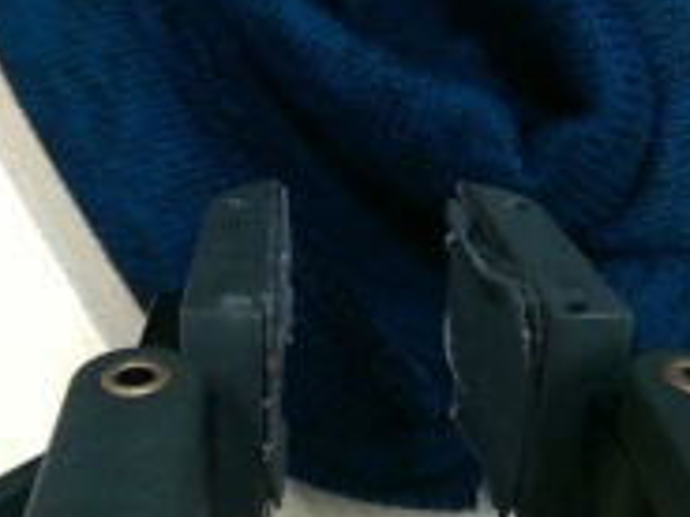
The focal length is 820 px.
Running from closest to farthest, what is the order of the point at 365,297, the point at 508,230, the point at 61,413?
the point at 61,413 → the point at 508,230 → the point at 365,297

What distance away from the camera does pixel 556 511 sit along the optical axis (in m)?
0.079

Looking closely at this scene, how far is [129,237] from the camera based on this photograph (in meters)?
0.108

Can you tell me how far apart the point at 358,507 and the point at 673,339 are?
50 mm

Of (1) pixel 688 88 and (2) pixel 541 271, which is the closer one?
(2) pixel 541 271

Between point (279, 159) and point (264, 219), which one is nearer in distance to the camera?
point (264, 219)

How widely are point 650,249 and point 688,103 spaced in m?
0.025

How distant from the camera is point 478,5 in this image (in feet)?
0.404

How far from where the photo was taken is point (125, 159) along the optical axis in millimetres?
109

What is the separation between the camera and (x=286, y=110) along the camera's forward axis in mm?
114

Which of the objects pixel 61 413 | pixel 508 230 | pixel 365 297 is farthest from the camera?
pixel 365 297

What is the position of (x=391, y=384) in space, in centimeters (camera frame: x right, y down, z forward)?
(0.6, 1.5, 10.1)

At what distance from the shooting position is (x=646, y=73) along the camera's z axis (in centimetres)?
11.8

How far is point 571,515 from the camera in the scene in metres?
0.080

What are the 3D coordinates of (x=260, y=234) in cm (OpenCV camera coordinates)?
(-0.9, -0.3, 8.6)

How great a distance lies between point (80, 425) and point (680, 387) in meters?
0.048

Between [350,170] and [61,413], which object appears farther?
[350,170]

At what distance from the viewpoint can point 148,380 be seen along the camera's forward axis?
0.070m

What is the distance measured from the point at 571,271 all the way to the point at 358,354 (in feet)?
0.106

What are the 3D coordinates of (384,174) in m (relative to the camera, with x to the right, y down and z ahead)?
(0.005, -0.011, 0.105)

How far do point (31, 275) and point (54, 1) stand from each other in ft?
0.138

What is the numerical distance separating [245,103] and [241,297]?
0.163 feet

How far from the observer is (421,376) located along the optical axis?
10.2cm
